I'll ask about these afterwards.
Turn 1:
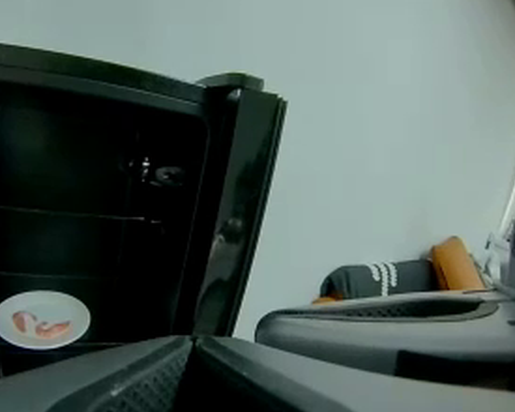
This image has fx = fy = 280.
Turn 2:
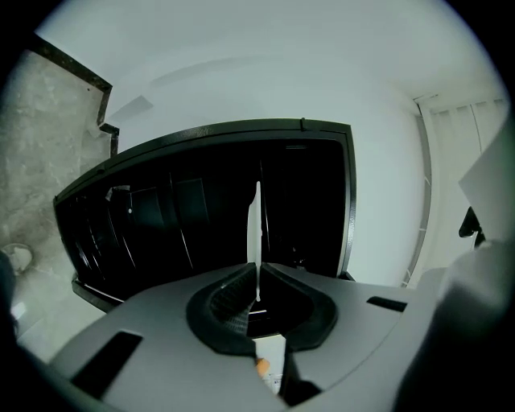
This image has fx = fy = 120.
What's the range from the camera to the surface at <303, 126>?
0.166 m.
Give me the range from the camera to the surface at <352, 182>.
0.186 m.
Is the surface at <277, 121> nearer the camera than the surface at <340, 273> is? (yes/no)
Yes.
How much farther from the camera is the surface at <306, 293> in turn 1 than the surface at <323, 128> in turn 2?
0.856 m.
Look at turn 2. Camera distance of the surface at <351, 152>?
0.181 m.
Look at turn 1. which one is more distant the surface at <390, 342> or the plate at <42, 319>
The plate at <42, 319>.
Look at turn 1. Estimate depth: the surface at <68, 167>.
0.476 m.
